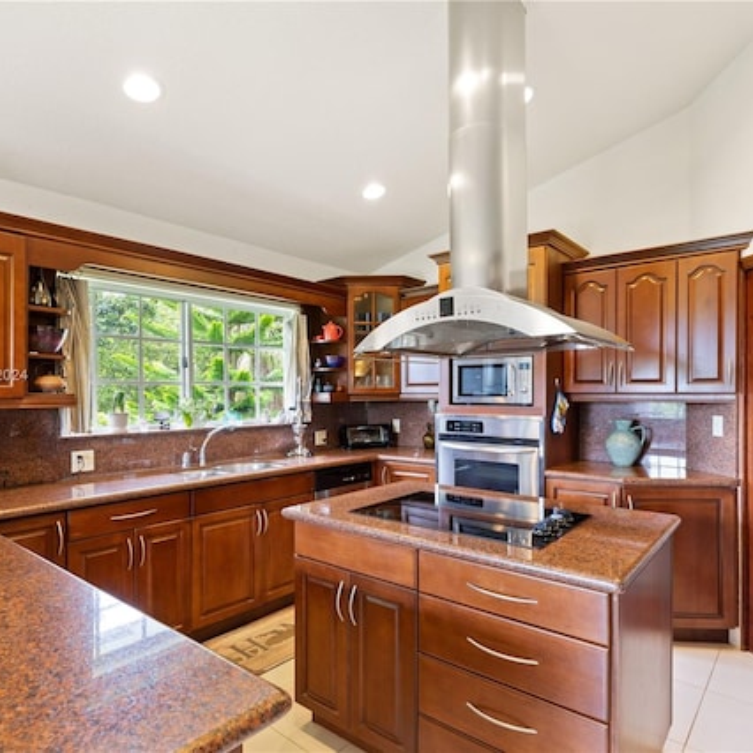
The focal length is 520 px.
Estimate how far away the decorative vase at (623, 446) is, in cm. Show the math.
Edges: (625, 418), (625, 468)
True span ≈ 32.4 cm
Span in the image = 468 - 418 = 50 px
Distance = focal length × true span / span in the image = 520 × 32.4 / 50 = 337.0 cm
